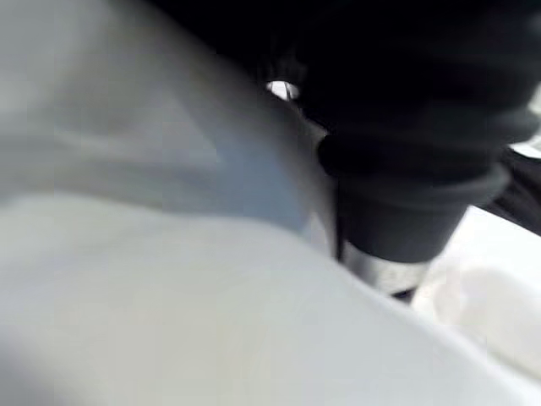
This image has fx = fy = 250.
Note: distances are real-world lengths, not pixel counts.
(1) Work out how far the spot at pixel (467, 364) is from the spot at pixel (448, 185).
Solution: 4.8 centimeters
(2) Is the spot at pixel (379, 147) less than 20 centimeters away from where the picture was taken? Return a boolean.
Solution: true
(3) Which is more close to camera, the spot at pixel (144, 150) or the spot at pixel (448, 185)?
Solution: the spot at pixel (448, 185)
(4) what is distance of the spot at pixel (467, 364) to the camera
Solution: 6.8 centimeters
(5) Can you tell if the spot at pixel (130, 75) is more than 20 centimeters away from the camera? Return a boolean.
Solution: false
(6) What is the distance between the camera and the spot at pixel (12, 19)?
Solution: 8.2 centimeters
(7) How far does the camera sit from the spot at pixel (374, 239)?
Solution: 7.1 centimeters
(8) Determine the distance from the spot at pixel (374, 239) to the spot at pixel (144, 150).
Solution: 7.9 centimeters
